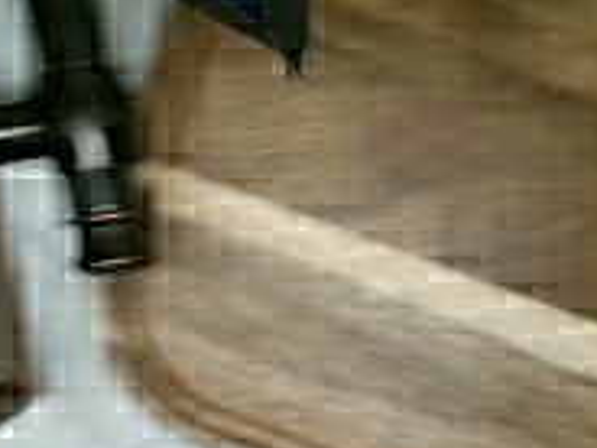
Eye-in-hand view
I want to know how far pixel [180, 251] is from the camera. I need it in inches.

13.4

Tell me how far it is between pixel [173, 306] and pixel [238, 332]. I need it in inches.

0.9

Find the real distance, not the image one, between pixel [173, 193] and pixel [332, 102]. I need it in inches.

2.4

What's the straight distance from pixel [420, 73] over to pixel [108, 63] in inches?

4.4

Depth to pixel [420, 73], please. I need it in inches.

13.4

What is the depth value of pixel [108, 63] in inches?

10.9

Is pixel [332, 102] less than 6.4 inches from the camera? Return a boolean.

False

